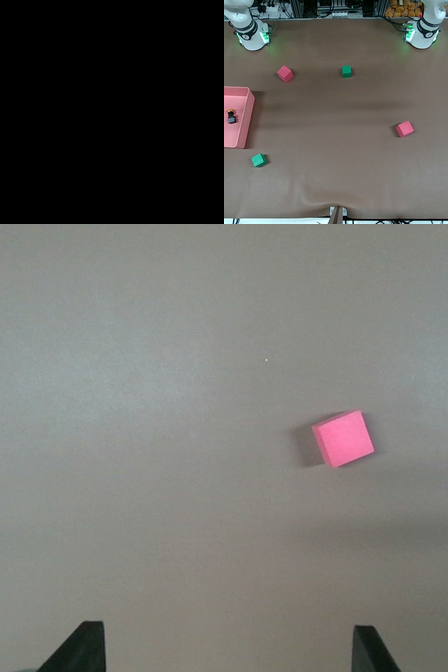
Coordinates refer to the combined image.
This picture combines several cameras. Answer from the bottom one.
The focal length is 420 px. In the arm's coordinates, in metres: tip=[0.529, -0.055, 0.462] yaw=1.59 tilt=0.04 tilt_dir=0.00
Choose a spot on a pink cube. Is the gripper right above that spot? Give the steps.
Pink cube: pixel (344, 436)
Going straight down, the gripper lands at: (248, 491)
Gap right in the image ≈ 0.129 m
Gap up in the image ≈ 0.079 m
Image right, in the arm's axes = (cos(yaw), sin(yaw)) = (cos(1.59), sin(1.59)) = (-0.019, 1.000)
Image up, in the arm's axes = (-sin(yaw), cos(yaw)) = (-1.000, -0.019)
Move = gap right * image right + gap up * image up = 0.129 * (-0.019, 1.000) + 0.079 * (-1.000, -0.019) = (-0.081, 0.127) m
New position = tip + move = (0.529, -0.055) + (-0.081, 0.127) = (0.448, 0.072) m
Distance to move = sqrt((-0.081)^2 + 0.127^2) = 0.151 m
Lined up (within 0.02 m)? 0.151 >= 0.02, so no
